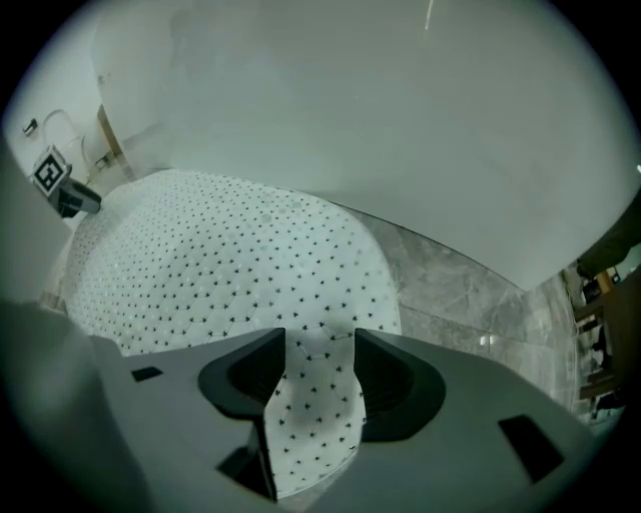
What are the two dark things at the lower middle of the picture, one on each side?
Your gripper's fingers

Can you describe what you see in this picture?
A wide-angle view past your gripper's dark fingers shows a white surface with small dark marks, a large plain white surface behind it, grey marble-look flooring, and a marker tag at the left.

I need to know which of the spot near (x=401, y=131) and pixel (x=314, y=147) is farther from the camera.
pixel (x=314, y=147)

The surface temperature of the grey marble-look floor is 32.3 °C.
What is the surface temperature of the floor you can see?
The floor's surface temperature is 32.3 °C.

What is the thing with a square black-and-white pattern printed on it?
A marker tag

